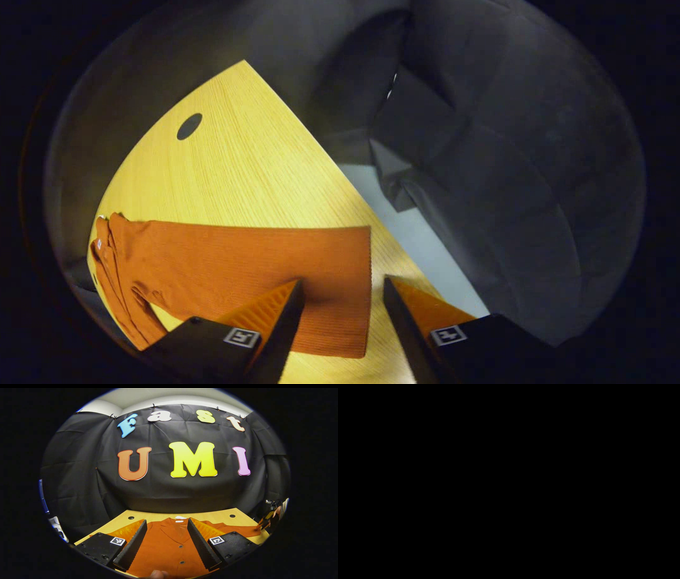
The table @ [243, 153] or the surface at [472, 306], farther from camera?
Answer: the surface at [472, 306]
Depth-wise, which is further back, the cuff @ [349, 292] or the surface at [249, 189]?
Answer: the surface at [249, 189]
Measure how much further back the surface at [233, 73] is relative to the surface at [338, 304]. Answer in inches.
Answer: roughly 5.6 in
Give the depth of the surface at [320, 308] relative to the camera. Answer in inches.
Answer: roughly 5.0 in
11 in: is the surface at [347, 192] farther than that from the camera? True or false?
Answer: false
